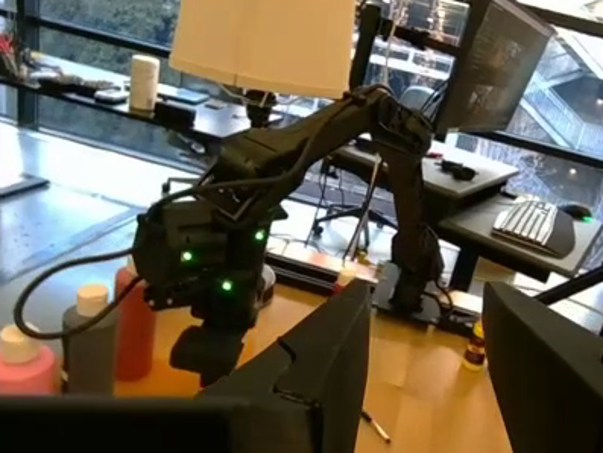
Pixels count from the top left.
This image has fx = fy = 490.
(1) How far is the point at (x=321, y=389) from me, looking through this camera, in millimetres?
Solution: 61 mm.
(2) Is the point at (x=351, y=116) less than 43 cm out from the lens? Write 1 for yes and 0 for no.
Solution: 0
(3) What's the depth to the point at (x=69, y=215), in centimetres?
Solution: 296.1 cm.
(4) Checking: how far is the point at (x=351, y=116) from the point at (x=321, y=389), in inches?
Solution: 21.2 in.
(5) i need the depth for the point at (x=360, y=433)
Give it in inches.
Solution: 24.2 in.
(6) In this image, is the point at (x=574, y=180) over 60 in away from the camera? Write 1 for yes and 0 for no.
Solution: 1
